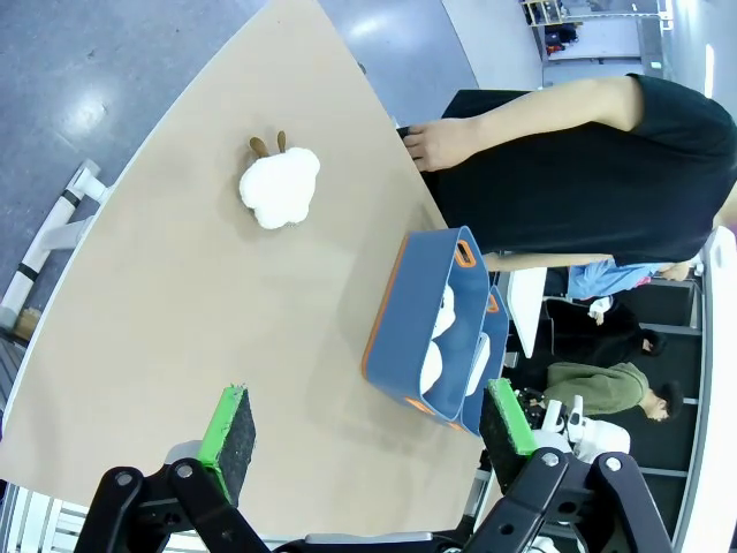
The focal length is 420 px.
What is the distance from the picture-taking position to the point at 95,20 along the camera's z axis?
0.861 metres

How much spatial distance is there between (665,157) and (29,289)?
4.637 feet

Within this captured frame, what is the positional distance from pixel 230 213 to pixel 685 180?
2.382 ft

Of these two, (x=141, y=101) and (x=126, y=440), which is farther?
(x=141, y=101)

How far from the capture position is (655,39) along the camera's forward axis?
3.780 m

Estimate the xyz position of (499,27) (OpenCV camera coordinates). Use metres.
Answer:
(1.462, -2.851, 3.894)

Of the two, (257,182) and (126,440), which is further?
(257,182)

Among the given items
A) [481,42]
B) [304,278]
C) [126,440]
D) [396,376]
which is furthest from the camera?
[481,42]

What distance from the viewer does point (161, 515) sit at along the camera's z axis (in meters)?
0.087

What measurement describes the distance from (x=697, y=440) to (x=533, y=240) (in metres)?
3.451

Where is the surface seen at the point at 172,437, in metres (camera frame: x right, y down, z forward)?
(-0.175, 0.138, 0.328)

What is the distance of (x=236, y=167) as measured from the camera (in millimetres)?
377

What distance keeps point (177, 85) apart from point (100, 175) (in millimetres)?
401

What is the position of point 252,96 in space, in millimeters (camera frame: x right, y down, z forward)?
(-117, -188, 383)

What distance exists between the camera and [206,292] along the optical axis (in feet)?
1.176

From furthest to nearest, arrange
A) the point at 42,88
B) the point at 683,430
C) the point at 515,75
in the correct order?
the point at 515,75
the point at 683,430
the point at 42,88

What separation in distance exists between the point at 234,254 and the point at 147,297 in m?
0.099

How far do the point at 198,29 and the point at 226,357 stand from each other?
4.313 feet

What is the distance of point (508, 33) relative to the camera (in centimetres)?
419.4

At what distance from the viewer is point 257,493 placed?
0.414m

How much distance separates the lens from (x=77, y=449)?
25.1 cm

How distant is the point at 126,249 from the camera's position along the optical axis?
28.8 centimetres

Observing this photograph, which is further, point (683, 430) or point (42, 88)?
point (683, 430)
